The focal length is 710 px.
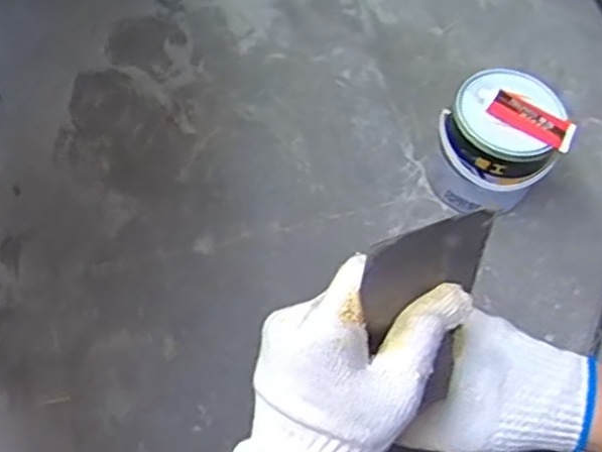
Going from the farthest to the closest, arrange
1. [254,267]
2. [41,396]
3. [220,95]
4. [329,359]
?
[220,95] > [254,267] > [41,396] > [329,359]

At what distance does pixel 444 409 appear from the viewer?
0.435m

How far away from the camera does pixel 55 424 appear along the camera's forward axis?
87.4 cm

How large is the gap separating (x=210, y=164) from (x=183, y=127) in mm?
84

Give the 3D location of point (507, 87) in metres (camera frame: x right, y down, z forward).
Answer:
(0.282, -0.189, 0.983)

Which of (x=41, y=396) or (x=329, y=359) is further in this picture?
(x=41, y=396)

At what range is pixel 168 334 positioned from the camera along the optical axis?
971 mm

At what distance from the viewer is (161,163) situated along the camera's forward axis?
113.8 cm

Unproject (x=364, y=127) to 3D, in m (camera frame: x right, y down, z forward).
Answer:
(0.105, -0.163, 1.179)

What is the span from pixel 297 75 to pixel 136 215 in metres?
0.372

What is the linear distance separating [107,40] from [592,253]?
867 millimetres

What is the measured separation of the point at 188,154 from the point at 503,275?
1.712ft

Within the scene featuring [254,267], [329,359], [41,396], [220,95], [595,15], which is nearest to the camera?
[329,359]

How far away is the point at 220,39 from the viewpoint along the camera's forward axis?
125.2 centimetres

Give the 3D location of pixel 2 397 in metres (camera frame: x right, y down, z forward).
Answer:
(-0.380, 0.218, 0.882)

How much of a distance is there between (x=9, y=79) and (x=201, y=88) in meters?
0.322

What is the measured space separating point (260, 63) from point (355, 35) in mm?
192

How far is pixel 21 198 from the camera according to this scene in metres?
1.074

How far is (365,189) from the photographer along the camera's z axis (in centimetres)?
113.0

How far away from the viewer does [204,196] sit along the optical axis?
1087 millimetres

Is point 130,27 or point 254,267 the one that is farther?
point 130,27

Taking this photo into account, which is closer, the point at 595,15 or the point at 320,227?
the point at 320,227

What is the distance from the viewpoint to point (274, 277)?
1.033 metres
